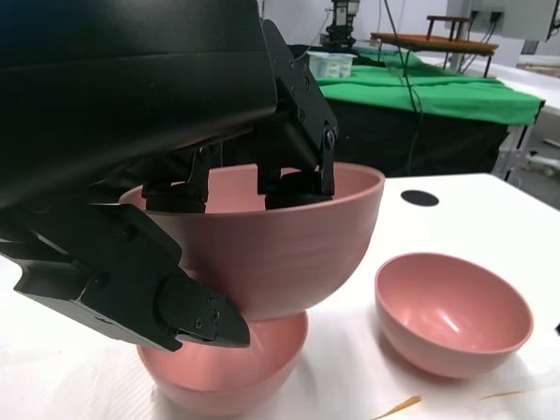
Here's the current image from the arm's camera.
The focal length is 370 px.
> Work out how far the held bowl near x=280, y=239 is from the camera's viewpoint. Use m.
0.127 metres
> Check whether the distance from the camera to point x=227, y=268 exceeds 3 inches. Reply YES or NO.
YES
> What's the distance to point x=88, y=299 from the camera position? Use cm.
8.1 centimetres
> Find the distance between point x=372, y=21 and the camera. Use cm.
194.1 centimetres
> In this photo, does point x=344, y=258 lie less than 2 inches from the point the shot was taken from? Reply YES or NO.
NO
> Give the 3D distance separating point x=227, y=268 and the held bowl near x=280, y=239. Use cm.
2.2 centimetres
